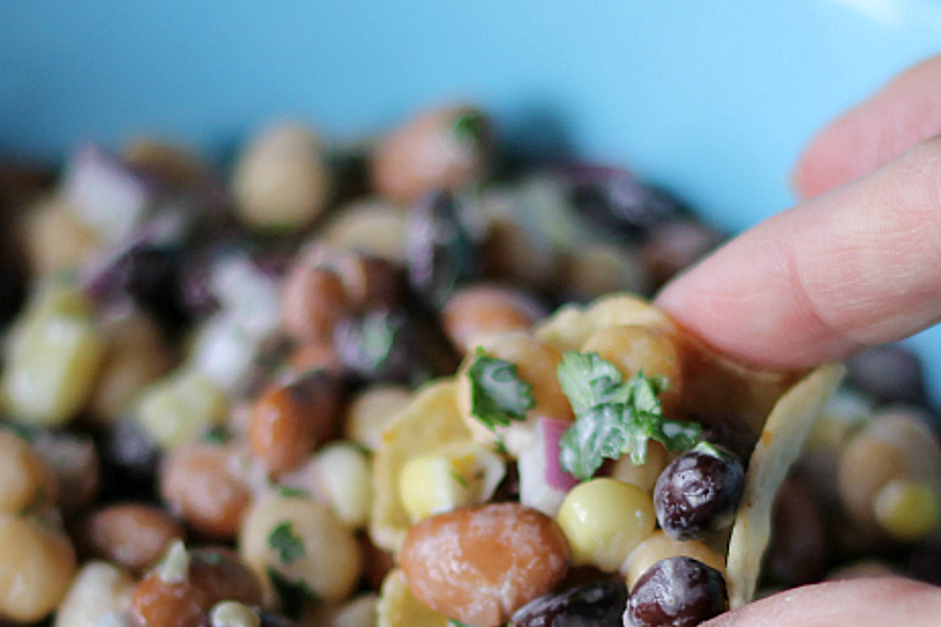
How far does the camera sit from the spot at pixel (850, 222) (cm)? I'd say 19.7 cm.
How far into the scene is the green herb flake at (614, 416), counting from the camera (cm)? About 20.1 cm.
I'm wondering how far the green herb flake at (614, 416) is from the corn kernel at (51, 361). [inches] Roughly 2.6 in.
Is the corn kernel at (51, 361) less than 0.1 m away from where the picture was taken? No.
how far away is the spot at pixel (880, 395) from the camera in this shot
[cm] Somewhere near 23.4 cm.
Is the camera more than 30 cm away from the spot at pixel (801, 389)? No.
